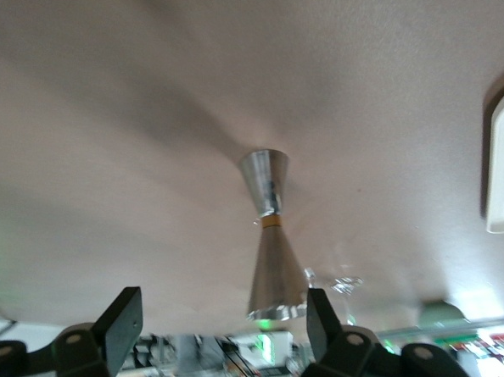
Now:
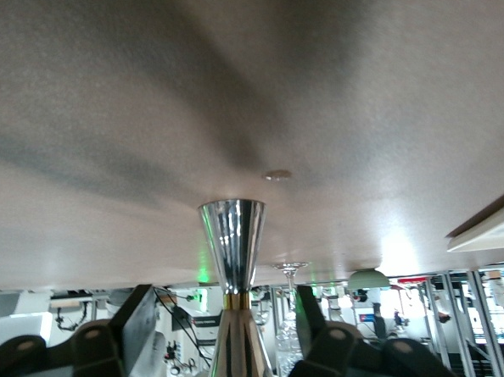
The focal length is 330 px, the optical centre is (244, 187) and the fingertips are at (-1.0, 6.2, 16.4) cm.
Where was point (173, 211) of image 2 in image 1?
[220, 171]
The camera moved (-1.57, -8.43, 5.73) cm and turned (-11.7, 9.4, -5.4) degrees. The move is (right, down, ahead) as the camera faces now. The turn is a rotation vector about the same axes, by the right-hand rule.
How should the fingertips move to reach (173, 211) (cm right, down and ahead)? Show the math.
Match in image 1: (220, 171)
Lens distortion: small
Without the rotation = (220, 171) rotated by (11.7, -9.4, 5.4) degrees = (168, 95)
Parallax in y = 95 − 211 = -116 px
Pixels from centre = 95 − 187 = -92 px
Depth = (focal length × move down − pixels from centre × move ahead) ÷ parallax = (330 × (-8.43) − (-92) × 5.73) ÷ (-116) = (-2781.9 − (-527.16)) ÷ (-116) = -2254.74 ÷ (-116) = 19.4 cm
Right of the camera = (x − centre x) × depth ÷ focal length = (173 − 244) × 19.4 ÷ 330 = -4.2 cm
Down from the camera = (y − centre y) × depth ÷ focal length = (211 − 187) × 19.4 ÷ 330 = 1.4 cm
Offset = (right, down, depth) − fingertips = (-4.2, 1.4, 19.4) − (-1.0, 6.2, 16.4) = (-3.2, -4.8, 3.0) cm
Between the fingers? no
